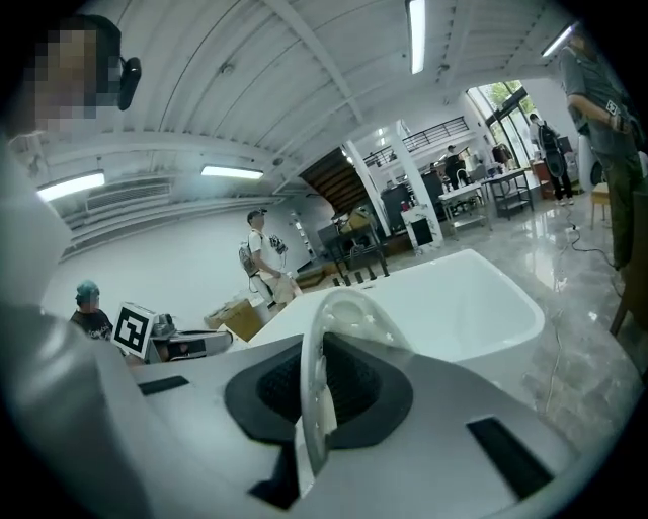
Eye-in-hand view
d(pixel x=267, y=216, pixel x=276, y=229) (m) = 0.49
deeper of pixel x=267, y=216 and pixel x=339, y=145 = pixel x=267, y=216
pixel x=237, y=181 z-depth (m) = 3.04
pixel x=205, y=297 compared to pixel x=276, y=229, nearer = pixel x=205, y=297
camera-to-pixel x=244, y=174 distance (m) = 2.38
